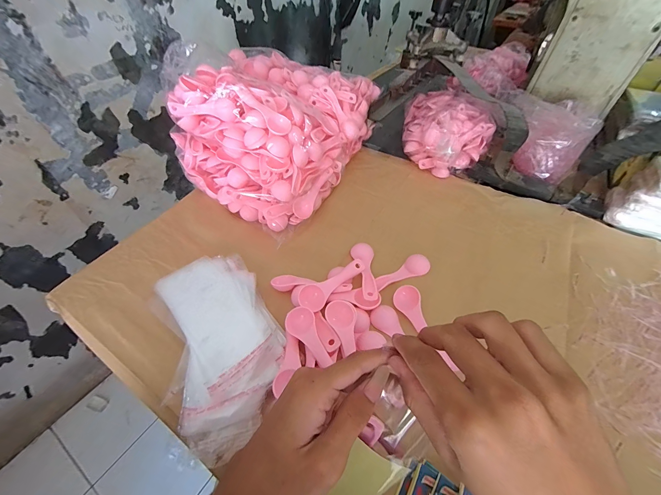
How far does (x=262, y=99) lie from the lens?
0.45 meters

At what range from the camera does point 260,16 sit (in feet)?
3.55

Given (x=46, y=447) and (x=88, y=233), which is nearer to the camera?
(x=88, y=233)

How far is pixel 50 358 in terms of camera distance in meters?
0.97

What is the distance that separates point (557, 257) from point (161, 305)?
59.0cm

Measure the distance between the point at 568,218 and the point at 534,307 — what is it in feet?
0.76

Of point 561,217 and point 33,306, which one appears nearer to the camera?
point 561,217

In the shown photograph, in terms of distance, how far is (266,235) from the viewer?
0.49m

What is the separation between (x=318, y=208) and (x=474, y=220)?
11.03 inches

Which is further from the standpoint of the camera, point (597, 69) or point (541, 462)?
point (597, 69)

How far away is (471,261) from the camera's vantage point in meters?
0.44

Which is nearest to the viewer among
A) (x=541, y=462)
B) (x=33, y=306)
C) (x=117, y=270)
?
(x=541, y=462)

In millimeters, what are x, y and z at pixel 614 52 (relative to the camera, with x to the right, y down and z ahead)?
(569, -392, 575)

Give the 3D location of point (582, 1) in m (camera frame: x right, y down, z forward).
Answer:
(0.491, -0.480, 0.559)

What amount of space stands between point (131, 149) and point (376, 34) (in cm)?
159.6

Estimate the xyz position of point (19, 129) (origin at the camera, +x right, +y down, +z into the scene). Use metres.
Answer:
(-0.737, -0.279, 0.679)

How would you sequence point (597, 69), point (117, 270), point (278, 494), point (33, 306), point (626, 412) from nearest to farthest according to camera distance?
point (278, 494), point (626, 412), point (117, 270), point (597, 69), point (33, 306)

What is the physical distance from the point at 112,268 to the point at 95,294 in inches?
1.78

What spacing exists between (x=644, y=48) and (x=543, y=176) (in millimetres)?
295

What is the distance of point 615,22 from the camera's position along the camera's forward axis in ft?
1.82

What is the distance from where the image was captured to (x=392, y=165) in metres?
0.63

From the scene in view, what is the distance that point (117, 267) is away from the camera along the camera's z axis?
1.430 feet

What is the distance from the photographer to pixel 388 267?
442mm
